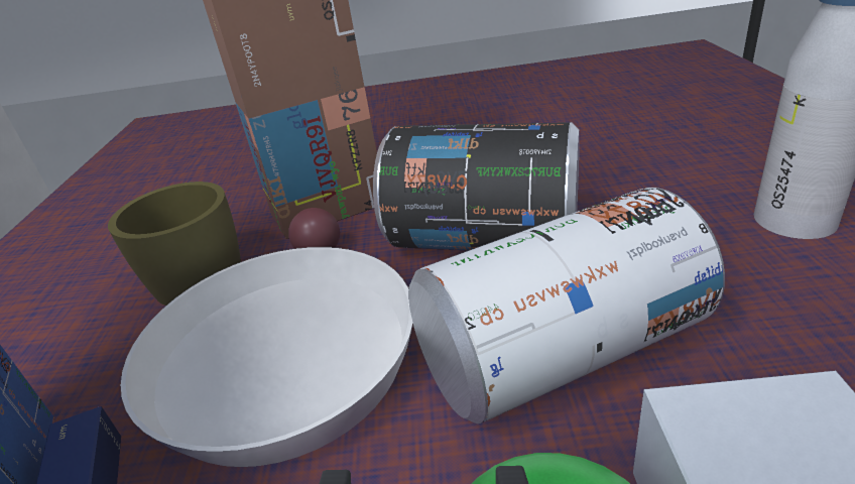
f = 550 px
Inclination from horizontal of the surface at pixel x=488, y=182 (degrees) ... 56°
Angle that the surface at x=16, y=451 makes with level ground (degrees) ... 90°
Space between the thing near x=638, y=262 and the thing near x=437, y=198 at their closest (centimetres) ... 1.0cm
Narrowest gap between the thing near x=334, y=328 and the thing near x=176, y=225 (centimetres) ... 0.9cm
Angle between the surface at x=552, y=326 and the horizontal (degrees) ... 59°
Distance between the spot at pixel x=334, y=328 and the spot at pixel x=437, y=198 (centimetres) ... 8.7cm
